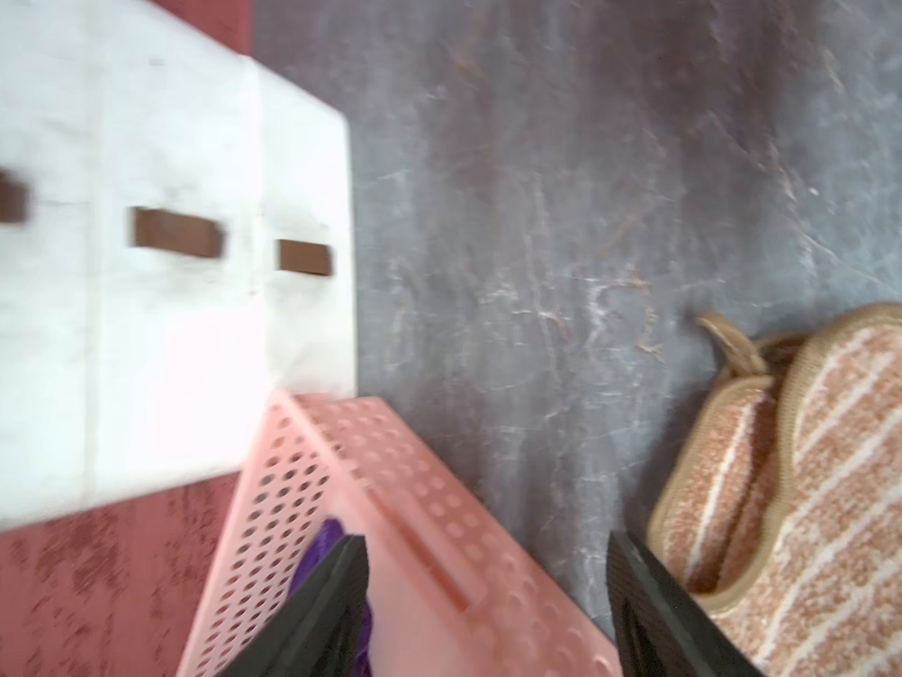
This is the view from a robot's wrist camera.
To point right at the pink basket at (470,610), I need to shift 0.7 cm to the left and 7.8 cm down.
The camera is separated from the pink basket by 15.7 cm.
